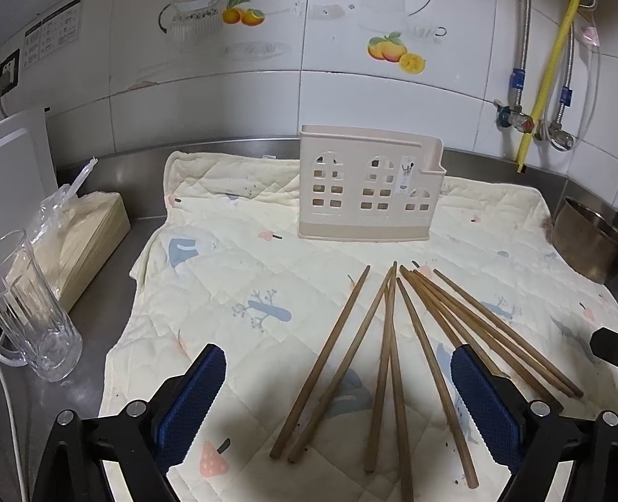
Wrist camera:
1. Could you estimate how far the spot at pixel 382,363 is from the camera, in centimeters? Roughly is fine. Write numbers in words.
Twenty-three centimetres
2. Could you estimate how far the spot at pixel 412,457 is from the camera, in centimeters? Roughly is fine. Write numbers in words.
Sixteen centimetres
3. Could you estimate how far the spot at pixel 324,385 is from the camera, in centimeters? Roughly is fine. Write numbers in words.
Twenty-one centimetres
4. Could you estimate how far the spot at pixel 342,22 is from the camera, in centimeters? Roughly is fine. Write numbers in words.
Thirty-four centimetres
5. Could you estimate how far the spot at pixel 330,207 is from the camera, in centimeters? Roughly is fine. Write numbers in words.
Thirty-seven centimetres
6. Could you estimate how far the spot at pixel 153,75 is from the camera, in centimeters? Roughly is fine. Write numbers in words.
Thirty-five centimetres
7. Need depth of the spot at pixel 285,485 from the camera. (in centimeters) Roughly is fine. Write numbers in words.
Fourteen centimetres
